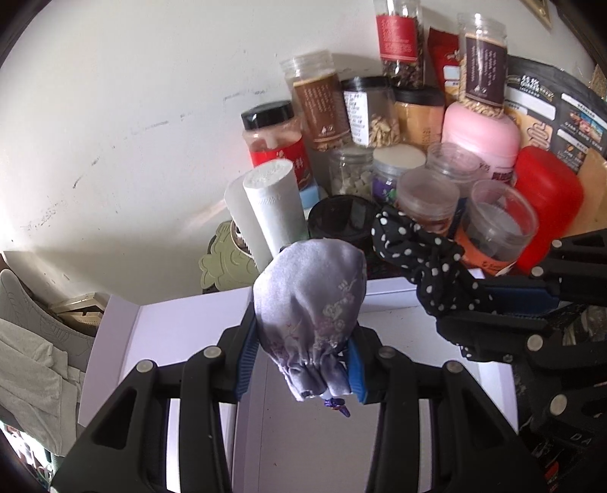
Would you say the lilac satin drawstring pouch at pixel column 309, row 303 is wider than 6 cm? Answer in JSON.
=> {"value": false}
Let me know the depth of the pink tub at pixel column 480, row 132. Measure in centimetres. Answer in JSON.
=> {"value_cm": 20}
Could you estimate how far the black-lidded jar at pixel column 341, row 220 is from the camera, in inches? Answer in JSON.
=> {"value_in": 10}
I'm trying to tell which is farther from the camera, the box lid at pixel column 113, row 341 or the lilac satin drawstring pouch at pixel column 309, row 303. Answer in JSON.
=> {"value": "box lid"}
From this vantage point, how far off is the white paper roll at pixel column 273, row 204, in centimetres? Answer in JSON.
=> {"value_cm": 24}
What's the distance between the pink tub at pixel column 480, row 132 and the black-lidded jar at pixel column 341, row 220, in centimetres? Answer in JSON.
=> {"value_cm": 22}
